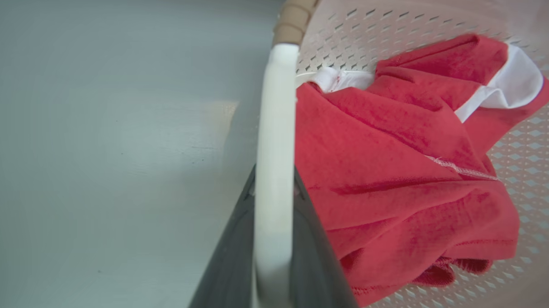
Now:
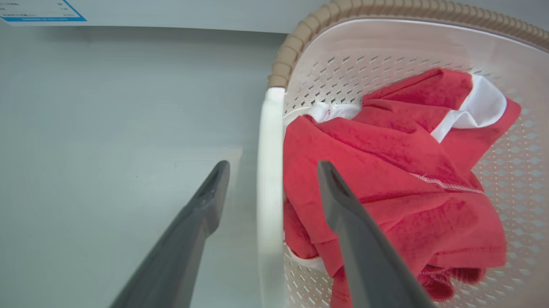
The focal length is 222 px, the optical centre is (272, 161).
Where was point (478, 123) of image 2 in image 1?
[509, 104]
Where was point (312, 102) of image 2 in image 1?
[319, 66]
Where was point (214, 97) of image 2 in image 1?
[202, 56]
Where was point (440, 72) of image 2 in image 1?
[474, 39]
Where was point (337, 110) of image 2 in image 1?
[346, 78]
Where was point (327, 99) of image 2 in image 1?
[336, 64]
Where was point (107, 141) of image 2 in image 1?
[77, 107]
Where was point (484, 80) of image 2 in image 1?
[520, 52]
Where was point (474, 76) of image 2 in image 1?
[510, 46]
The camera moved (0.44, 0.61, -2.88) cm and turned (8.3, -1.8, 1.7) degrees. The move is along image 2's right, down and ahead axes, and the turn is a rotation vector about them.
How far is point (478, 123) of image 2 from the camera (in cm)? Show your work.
Same point in image 1: (509, 104)
Lens distortion: too large to triangulate
Depth by eye ~ 20.2 cm
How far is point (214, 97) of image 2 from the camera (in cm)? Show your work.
Same point in image 1: (202, 56)
Lens distortion: small
Without the rotation = (202, 56) rotated by (-8.3, 1.8, -1.7) degrees = (211, 96)
Shift in x = 211 - 214 = -3 px, too small to triangulate
Depth by eye ~ 26.3 cm
